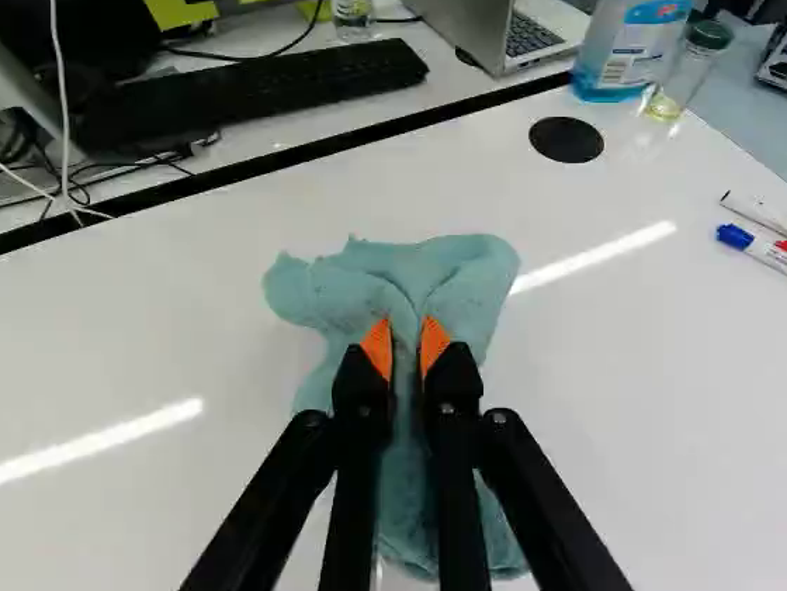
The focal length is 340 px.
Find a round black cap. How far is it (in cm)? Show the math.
Pixel: (567, 141)
Edge pixels: (528, 135), (605, 144)
Apparent size = sqrt((605 - 528)**2 + (144 - 135)**2) = 78 px
True size ~ 9.4 cm
Depth = focal length * true size / apparent size = 340 * 9.4 / 78 = 41.0 cm
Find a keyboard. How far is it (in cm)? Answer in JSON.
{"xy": [269, 92], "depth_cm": 42.5}
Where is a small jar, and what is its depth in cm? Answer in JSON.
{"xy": [690, 65], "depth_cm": 38.1}
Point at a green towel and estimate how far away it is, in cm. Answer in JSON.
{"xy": [332, 294], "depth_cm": 18.1}
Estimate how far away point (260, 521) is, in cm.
9.0
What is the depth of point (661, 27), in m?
0.377
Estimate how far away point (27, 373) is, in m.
0.272
